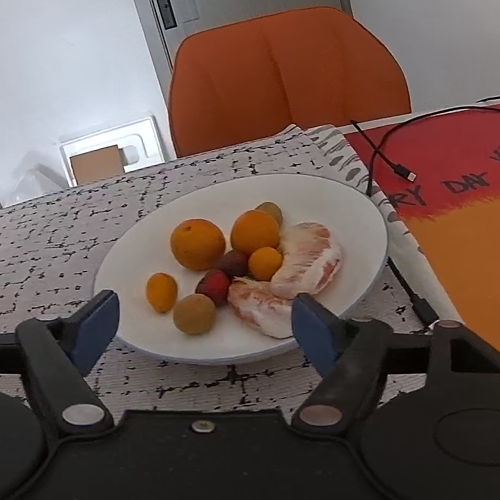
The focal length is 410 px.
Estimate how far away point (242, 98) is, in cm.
75.8
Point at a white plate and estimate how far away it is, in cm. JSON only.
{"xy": [354, 202], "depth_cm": 28.2}
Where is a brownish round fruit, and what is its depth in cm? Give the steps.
Location: (195, 314)
Opposite edges: (172, 317), (215, 313)
Size in pixels = sqrt((215 - 172)^2 + (317 - 313)^2) = 43 px
Real size: about 2.8 cm
Distance from the camera = focal length * real size / size in pixels = 410 * 2.8 / 43 = 26.7 cm
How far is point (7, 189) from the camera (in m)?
1.91
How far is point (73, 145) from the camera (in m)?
1.78
